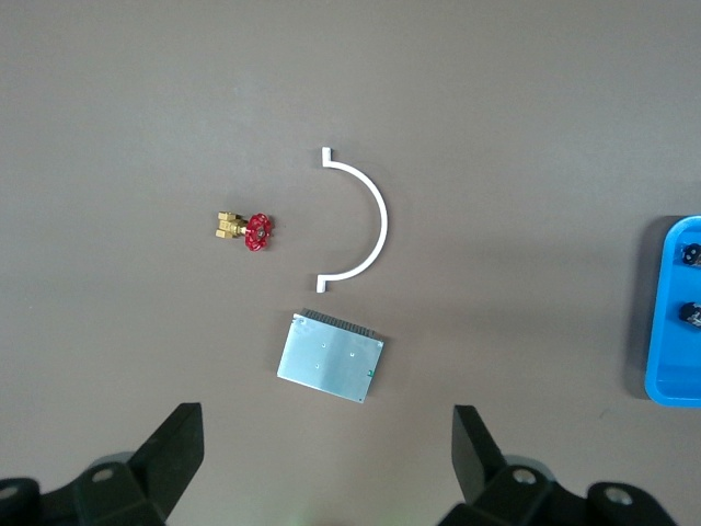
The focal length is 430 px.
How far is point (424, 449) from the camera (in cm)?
64.8
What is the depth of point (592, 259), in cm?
58.3
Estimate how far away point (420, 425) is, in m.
0.641
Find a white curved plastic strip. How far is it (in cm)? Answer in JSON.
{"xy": [326, 163], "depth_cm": 56.7}
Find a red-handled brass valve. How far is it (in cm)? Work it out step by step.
Position in the image: (256, 229)
Edge pixels: (220, 227), (271, 234)
Size in pixels = sqrt((271 - 220)^2 + (234 - 227)^2) = 51 px
Real size: about 7.1 cm
Distance from the camera = focal length * real size / size in pixels = 430 * 7.1 / 51 = 59.9 cm
